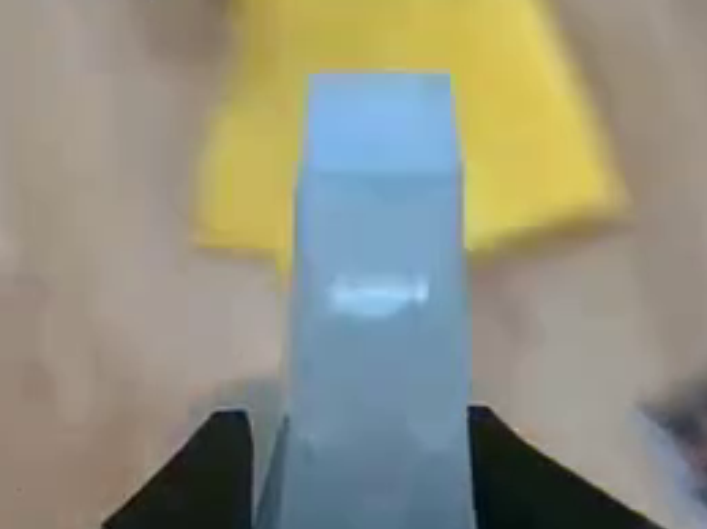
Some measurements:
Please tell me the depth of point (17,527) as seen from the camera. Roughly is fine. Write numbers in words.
Thirty-two centimetres
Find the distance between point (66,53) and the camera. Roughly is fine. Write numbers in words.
Thirty-seven centimetres
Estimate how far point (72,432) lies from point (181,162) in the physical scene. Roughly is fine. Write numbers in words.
Twelve centimetres
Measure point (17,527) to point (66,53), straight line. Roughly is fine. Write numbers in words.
Twenty centimetres
